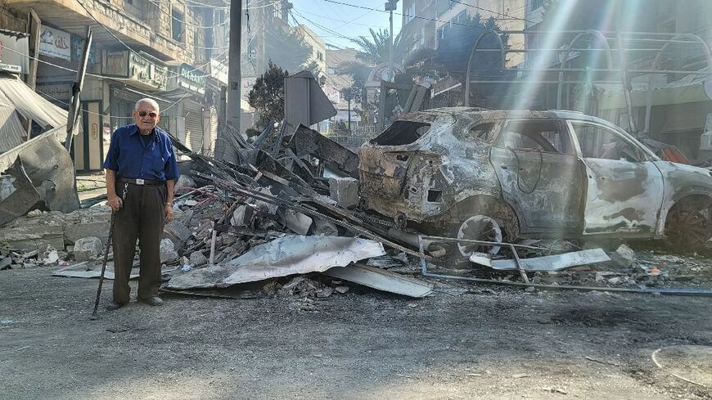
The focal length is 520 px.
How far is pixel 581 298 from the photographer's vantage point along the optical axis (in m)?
4.93

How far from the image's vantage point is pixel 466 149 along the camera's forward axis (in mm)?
5891

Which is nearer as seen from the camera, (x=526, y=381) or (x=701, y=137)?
(x=526, y=381)

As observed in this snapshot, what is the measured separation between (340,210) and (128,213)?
2655 mm

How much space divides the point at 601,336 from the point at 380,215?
3.31 m

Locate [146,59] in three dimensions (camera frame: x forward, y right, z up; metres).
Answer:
(22.30, -8.93, 5.99)

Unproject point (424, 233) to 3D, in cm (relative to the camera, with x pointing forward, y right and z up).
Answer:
(633, 83, -41)

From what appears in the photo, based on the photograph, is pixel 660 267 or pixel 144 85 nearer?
pixel 660 267

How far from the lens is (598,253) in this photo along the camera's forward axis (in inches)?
222

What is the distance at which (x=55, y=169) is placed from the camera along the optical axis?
816 cm

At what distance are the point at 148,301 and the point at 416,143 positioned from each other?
3.19 m

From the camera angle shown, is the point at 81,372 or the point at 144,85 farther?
the point at 144,85

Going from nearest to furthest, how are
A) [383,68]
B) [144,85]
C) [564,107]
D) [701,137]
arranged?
[701,137] → [564,107] → [144,85] → [383,68]

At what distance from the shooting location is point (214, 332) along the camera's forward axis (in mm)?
3850

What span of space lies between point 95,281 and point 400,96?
13750 millimetres

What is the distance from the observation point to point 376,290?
4.98 metres

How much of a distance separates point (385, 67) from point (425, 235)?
23023mm

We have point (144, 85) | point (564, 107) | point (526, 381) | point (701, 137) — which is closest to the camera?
point (526, 381)

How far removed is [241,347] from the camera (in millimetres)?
3547

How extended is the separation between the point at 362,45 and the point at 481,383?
49.9 meters

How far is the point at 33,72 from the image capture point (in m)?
14.2

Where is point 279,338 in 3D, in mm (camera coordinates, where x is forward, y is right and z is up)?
(3730, -545, -985)

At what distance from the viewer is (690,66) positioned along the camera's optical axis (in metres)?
12.6
